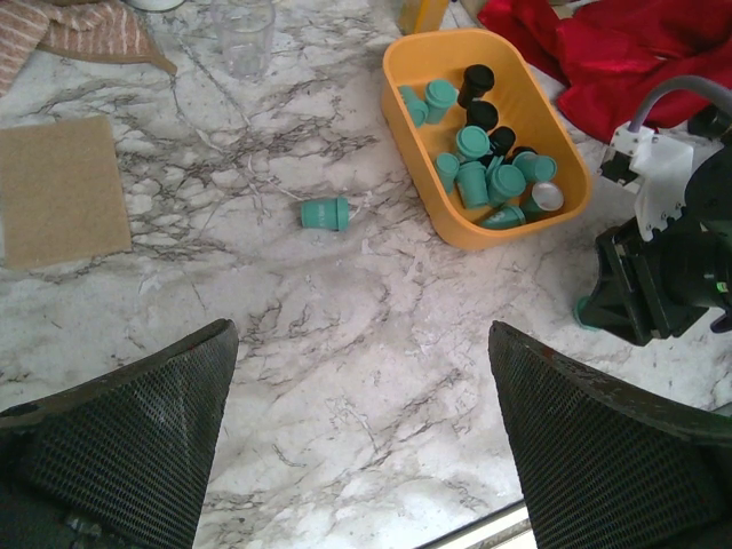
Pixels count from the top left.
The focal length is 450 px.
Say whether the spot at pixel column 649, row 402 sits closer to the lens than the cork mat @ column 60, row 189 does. Yes
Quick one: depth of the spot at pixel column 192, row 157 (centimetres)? Its depth is about 45.1 centimetres.
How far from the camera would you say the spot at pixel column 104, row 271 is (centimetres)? Somewhere near 39.6 centimetres.
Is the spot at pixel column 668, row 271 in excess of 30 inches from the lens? No
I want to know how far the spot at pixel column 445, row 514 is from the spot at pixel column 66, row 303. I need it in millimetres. 368 millimetres
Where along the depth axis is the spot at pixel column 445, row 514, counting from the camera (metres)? Depth: 0.370 metres.
